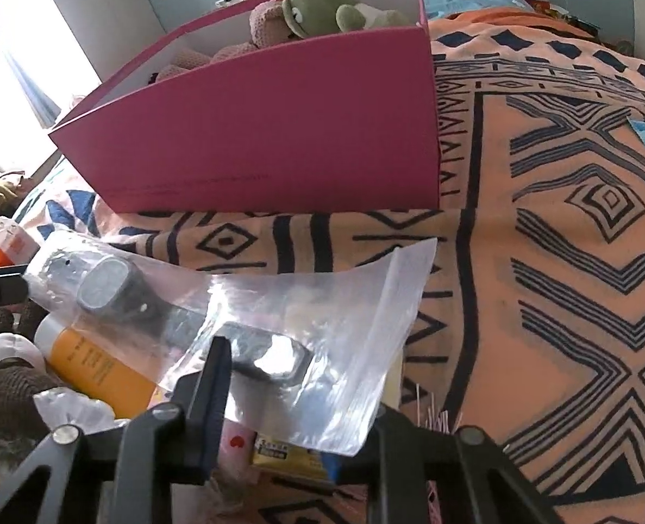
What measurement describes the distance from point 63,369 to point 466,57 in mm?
462

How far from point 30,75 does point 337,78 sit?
8.929 feet

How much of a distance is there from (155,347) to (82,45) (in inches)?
106.41

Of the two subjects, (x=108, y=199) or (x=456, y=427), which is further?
(x=108, y=199)

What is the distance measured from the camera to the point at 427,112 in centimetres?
13.2

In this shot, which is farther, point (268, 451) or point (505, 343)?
point (505, 343)

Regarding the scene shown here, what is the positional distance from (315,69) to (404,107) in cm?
4.1

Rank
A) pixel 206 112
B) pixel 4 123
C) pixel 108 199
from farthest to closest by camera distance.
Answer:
pixel 4 123
pixel 108 199
pixel 206 112

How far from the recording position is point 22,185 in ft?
4.620

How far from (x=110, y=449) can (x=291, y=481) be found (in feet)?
0.289

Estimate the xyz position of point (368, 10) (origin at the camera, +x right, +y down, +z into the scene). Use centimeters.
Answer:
(4.7, -20.4, 21.5)

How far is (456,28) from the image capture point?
1.215ft

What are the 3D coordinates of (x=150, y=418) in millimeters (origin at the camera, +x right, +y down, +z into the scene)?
(-41, 40, 69)

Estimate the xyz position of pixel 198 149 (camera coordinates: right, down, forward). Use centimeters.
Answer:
(-7.4, -7.0, 18.6)

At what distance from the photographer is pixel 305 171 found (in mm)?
182

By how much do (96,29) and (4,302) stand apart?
275.2cm

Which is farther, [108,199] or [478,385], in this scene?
[108,199]

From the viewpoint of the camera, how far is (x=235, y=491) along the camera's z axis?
99 millimetres

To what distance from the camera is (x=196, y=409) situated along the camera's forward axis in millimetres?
77

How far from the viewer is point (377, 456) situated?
67 mm

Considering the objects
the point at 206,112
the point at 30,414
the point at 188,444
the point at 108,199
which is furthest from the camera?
the point at 108,199

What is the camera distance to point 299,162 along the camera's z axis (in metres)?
0.177

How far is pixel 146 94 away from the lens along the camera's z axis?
0.503ft
